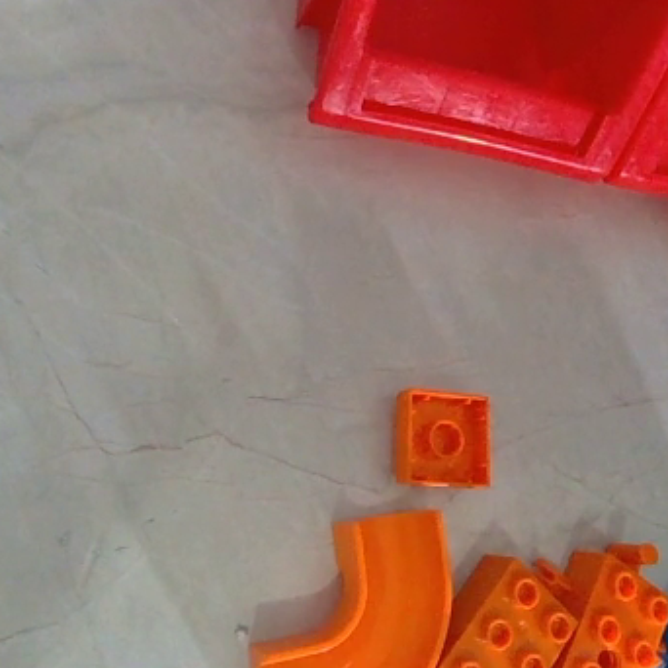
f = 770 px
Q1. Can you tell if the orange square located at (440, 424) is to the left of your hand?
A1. nope

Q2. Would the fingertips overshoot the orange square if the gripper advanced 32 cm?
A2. yep

